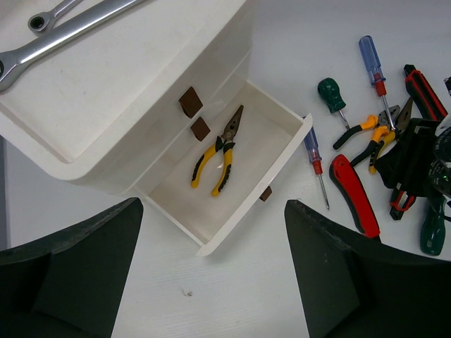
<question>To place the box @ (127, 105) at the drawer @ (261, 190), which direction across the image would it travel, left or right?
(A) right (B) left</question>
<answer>A</answer>
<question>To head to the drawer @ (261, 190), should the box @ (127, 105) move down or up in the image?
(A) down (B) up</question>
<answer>A</answer>
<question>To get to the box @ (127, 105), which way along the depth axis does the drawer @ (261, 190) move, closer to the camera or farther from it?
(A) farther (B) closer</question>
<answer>B</answer>
